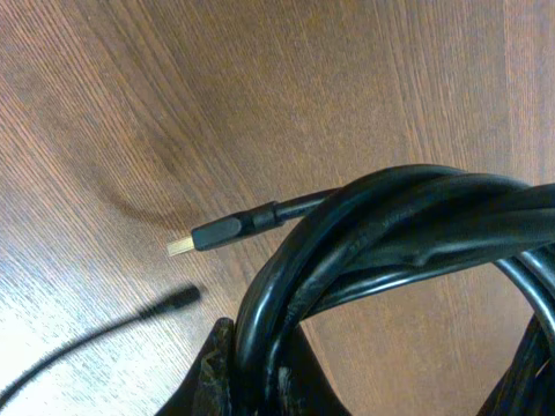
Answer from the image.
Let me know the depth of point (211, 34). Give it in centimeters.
22.0 cm

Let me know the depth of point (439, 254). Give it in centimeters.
8.3 cm

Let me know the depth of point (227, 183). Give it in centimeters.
25.8 cm

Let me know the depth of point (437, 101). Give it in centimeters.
30.1 cm

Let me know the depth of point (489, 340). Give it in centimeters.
46.4 cm

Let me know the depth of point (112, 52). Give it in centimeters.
20.5 cm

